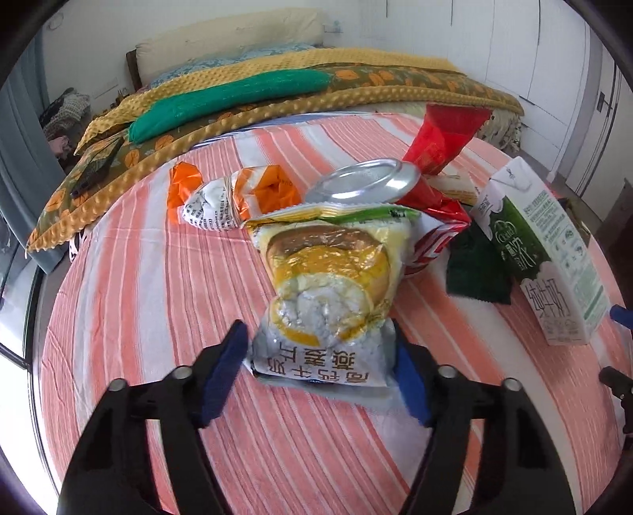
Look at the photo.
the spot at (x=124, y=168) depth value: 9 inches
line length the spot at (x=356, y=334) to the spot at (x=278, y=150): 9 inches
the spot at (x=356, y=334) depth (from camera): 3 inches
